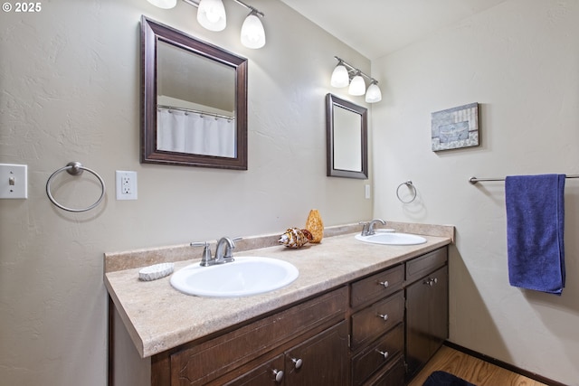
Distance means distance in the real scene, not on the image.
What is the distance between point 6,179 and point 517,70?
7.98ft

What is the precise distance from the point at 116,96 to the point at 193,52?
15.8 inches

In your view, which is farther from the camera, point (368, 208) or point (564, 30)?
point (368, 208)

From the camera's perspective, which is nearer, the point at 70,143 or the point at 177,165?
the point at 70,143

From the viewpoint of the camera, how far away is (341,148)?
1912 mm

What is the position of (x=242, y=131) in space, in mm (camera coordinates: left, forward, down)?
(244, 1306, -316)

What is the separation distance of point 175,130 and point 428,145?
66.5 inches

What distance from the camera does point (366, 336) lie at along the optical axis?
107cm

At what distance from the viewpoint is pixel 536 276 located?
1.37 m

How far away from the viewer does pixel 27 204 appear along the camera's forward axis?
821mm

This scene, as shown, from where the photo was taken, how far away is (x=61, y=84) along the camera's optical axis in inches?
34.5

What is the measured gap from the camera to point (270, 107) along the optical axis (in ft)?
4.77

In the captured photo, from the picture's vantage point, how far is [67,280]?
88 centimetres

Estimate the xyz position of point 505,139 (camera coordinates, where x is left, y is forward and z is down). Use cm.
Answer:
(-131, 154, -32)

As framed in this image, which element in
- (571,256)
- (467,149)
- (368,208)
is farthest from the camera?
(368,208)

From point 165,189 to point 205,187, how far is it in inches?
7.1

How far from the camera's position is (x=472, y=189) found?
166 centimetres

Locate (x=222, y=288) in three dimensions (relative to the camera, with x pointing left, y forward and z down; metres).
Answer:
(0.27, 1.00, 0.38)

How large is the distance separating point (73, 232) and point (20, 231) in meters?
0.13

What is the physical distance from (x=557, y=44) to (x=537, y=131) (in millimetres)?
465

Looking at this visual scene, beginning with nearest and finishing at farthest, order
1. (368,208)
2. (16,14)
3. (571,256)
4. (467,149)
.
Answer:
(16,14)
(571,256)
(467,149)
(368,208)

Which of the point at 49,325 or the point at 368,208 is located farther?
the point at 368,208

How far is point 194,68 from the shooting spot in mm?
1175
